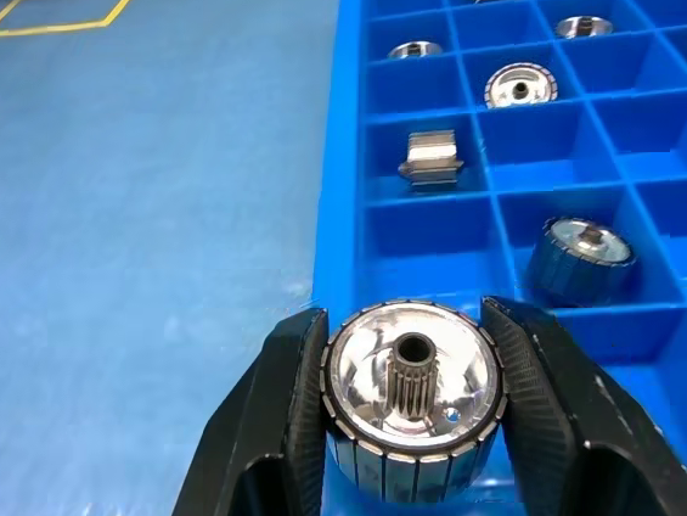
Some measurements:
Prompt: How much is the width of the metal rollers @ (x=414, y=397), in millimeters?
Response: 33

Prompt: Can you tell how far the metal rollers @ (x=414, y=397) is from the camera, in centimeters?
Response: 8.4

